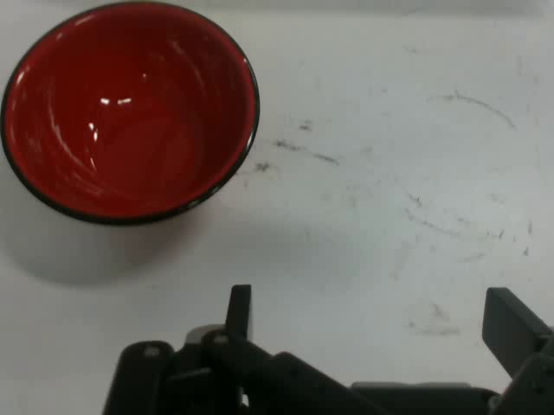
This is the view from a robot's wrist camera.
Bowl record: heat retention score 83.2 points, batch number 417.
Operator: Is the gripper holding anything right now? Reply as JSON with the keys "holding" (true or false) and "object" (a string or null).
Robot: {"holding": false, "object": null}
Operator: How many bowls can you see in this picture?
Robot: There is one bowl.
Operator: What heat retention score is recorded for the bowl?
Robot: The bowl's recorded heat retention score is 83.2 points.
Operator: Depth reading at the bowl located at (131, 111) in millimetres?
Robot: 378 millimeters
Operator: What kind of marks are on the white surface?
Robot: The white surface has dark scuffs and scratch-like marks on it.
